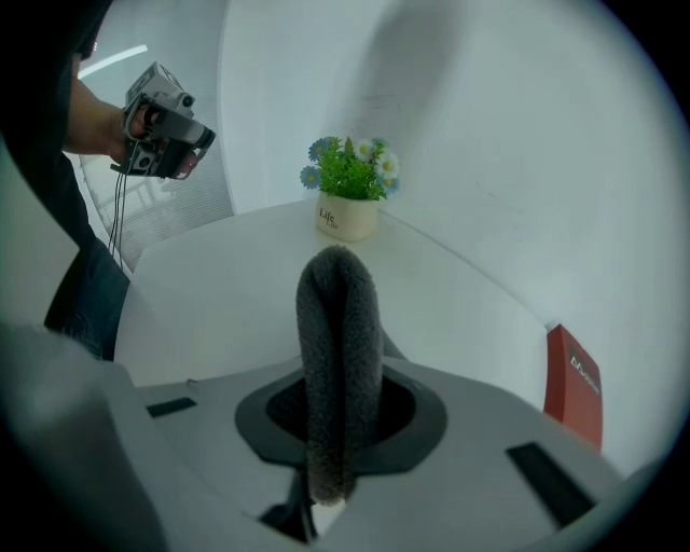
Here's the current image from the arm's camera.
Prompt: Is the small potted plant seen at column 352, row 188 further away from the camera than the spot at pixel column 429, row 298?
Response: Yes.

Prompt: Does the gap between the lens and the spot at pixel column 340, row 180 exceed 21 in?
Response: No.

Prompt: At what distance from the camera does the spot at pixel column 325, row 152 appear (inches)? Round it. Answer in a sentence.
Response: The distance between the lens and the spot at pixel column 325, row 152 is 7 in.

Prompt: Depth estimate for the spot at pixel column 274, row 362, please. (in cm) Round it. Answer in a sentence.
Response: Looking through the camera, the spot at pixel column 274, row 362 is about 14 cm away.

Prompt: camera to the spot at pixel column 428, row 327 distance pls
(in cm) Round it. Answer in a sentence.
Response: The distance from the camera to the spot at pixel column 428, row 327 is 18 cm.

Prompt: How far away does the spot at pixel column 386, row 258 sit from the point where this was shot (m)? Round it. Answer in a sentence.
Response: In this image, the depth of the spot at pixel column 386, row 258 is roughly 0.28 m.

